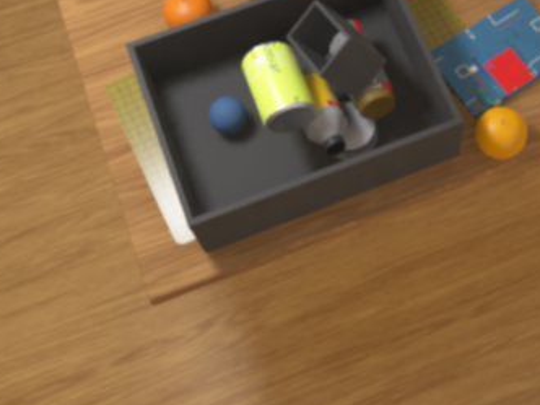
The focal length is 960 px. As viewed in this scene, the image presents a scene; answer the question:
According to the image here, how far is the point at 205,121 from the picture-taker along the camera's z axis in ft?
4.867

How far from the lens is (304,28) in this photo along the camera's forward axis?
1.389 m

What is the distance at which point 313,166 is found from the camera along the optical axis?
1.434m

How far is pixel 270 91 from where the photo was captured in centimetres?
131.1

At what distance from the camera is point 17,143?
100.10 inches

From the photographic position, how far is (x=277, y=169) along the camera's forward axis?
1.440 metres

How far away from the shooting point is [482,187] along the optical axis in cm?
232.9

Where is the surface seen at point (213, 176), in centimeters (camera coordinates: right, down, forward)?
(-8.2, -3.9, 145.0)

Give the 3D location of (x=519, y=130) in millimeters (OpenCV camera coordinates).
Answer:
(358, -103, 1345)

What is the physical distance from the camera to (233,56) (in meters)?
1.516

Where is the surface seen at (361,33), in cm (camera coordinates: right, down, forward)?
(13.6, -25.3, 142.0)

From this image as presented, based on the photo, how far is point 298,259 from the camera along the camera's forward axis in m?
2.333
